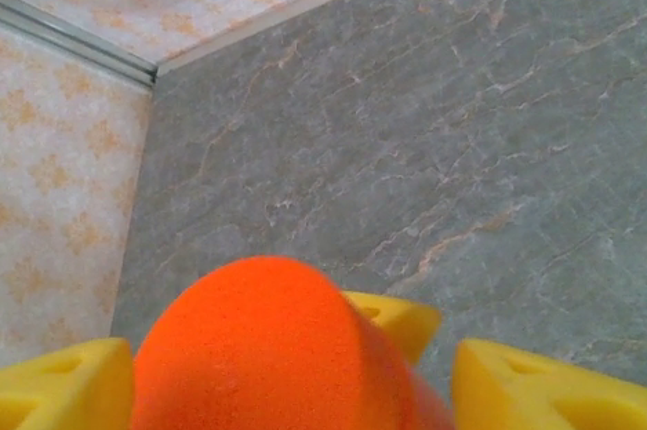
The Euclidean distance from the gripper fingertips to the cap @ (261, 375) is 0.7 centimetres.
